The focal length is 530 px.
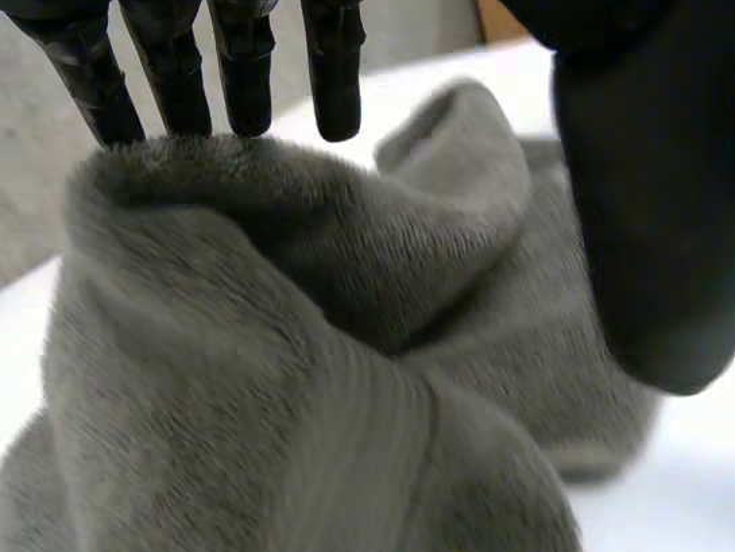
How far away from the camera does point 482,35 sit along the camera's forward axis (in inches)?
54.17

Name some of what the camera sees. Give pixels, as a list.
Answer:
- towel (317, 410)

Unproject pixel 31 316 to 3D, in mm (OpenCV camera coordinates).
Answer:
(-351, 42, 535)

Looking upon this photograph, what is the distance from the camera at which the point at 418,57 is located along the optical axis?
1.214 m

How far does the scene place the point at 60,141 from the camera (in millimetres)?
674

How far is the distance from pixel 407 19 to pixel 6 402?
3.524ft

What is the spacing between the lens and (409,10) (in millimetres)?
1166

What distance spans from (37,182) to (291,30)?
50.9 centimetres

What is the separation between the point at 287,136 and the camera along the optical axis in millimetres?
818

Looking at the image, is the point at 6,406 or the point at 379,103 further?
the point at 379,103

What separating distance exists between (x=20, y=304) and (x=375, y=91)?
0.579 metres

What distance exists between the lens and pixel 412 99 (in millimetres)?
718

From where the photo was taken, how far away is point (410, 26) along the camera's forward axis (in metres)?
1.178

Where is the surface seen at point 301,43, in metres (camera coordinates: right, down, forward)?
(-0.119, -0.416, 0.956)

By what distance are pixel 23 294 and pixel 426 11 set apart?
101.9cm

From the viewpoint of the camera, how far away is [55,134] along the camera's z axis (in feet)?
2.202
